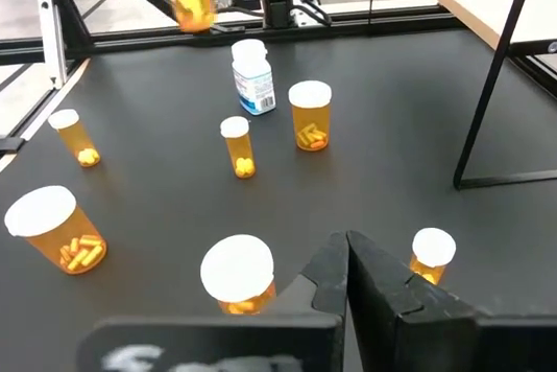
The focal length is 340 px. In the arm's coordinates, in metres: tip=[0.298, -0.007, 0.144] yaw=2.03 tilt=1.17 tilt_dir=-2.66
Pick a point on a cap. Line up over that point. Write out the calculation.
Cap: pixel (237, 265)
Spot straight below the gripper: below the image
Error right in the image ≈ -0.063 m
Error up in the image ≈ 0.055 m
Image right, in the arm's axes = (cos(yaw), sin(yaw)) = (cos(2.03), sin(2.03)) = (-0.443, 0.896)
Image up, in the arm's axes = (-sin(yaw), cos(yaw)) = (-0.896, -0.443)
Move = error right * image right + error up * image up = -0.063 * (-0.443, 0.896) + 0.055 * (-0.896, -0.443) = (-0.021, -0.081) m
New position = tip + move = (0.298, -0.007) + (-0.021, -0.081) = (0.277, -0.088) m
Length of the move = sqrt((-0.021)^2 + (-0.081)^2) = 0.084 m
Lined up already (within 0.02 m)? 0.084 >= 0.02, so no
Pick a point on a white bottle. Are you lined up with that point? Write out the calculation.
White bottle: pixel (252, 72)
Spot straight below the gripper: below the image
Error right in the image ≈ -0.088 m
Error up in the image ≈ 0.328 m
Image right, in the arm's axes = (cos(yaw), sin(yaw)) = (cos(2.03), sin(2.03)) = (-0.443, 0.896)
Image up, in the arm's axes = (-sin(yaw), cos(yaw)) = (-0.896, -0.443)
Move = error right * image right + error up * image up = -0.088 * (-0.443, 0.896) + 0.328 * (-0.896, -0.443) = (-0.255, -0.224) m
New position = tip + move = (0.298, -0.007) + (-0.255, -0.224) = (0.043, -0.231) m
Length of the move = sqrt((-0.255)^2 + (-0.224)^2) = 0.339 m
Lined up (within 0.02 m)? 0.339 >= 0.02, so no
